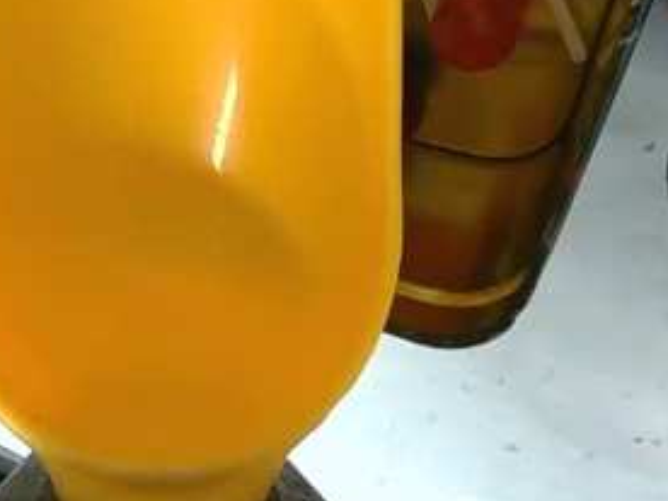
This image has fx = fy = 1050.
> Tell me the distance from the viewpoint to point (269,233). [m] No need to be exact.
0.13 m
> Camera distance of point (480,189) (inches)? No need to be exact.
8 in
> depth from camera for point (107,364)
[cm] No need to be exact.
12 cm
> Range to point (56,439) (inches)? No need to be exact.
4 in
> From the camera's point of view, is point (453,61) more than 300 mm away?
no
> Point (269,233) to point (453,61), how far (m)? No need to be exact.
0.06 m
